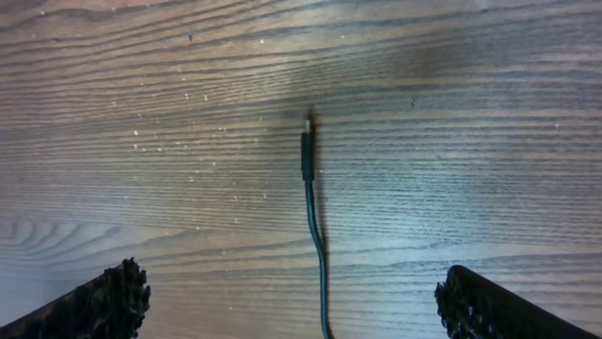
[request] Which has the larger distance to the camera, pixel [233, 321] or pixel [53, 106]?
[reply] pixel [233, 321]
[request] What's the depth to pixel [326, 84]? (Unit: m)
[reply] 0.155
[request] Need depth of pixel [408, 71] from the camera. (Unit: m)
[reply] 0.142
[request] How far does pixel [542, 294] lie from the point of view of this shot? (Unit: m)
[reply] 0.170
